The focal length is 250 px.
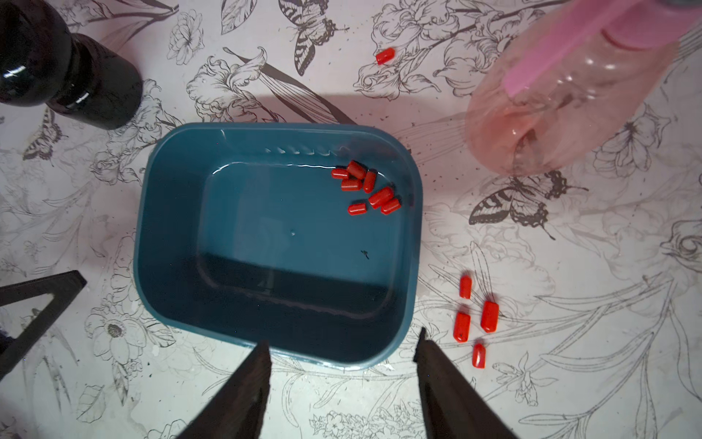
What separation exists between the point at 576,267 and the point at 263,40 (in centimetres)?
37.0

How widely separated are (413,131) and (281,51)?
0.171m

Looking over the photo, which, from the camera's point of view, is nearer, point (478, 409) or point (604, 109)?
point (478, 409)

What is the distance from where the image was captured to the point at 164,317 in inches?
8.29

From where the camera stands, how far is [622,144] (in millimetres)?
199

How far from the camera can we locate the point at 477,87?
0.226 meters

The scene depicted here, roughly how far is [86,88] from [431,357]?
0.405 meters

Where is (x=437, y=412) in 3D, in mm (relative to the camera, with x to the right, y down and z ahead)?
(30, 60, 80)

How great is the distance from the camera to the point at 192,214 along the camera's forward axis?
10.72 inches

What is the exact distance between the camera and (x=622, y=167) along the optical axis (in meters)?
0.198

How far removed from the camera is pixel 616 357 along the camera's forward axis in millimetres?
192

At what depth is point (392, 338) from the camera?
168 millimetres

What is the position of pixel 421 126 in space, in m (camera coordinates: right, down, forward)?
(0.073, -0.079, 0.236)

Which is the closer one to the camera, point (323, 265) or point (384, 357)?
point (384, 357)

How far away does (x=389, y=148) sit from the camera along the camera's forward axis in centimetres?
18.2

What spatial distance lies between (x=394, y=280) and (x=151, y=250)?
0.761 ft

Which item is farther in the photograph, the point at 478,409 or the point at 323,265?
the point at 323,265
